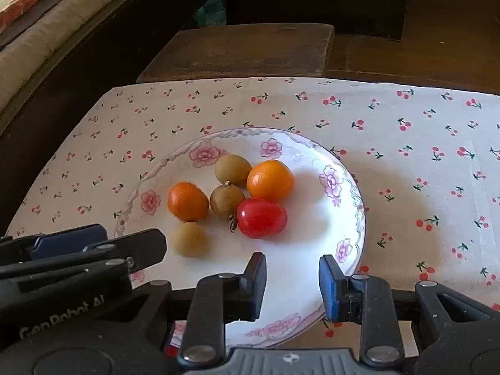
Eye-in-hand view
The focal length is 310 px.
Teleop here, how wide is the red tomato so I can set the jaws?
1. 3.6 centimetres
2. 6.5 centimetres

1.

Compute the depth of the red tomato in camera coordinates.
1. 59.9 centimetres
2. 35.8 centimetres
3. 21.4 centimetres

3.

